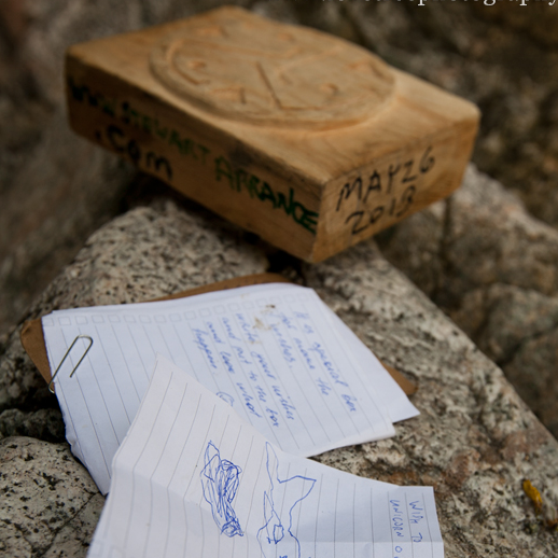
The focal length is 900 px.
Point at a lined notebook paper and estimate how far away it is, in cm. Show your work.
Pixel: (226, 359)
Opposite edges: (49, 359), (394, 381)
Size in the image = sqrt((394 - 49)^2 + (381 - 359)^2) = 346 px
Actual size: about 13.3 cm
Distance = focal length * actual size / size in the image = 900 * 13.3 / 346 = 34.6 cm
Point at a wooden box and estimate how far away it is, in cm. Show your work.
Pixel: (273, 124)
Opposite edges: (66, 72), (463, 169)
Size in the image = sqrt((463 - 66)^2 + (169 - 72)^2) = 409 px
Actual size: about 18.7 cm
Distance = focal length * actual size / size in the image = 900 * 18.7 / 409 = 41.1 cm
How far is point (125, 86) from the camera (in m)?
0.41
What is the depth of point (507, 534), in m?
0.32
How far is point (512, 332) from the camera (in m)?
0.49
